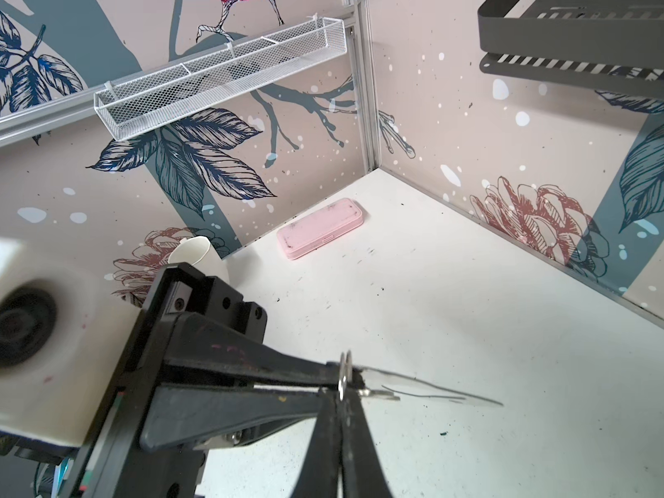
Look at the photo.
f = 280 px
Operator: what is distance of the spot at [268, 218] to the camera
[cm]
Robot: It's about 79.2 cm away.
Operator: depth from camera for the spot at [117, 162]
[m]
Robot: 0.553 m or so.
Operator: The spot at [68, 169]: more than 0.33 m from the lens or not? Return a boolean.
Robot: true
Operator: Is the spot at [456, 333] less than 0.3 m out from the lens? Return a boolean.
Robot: false
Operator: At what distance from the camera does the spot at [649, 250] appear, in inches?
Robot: About 15.8 in.
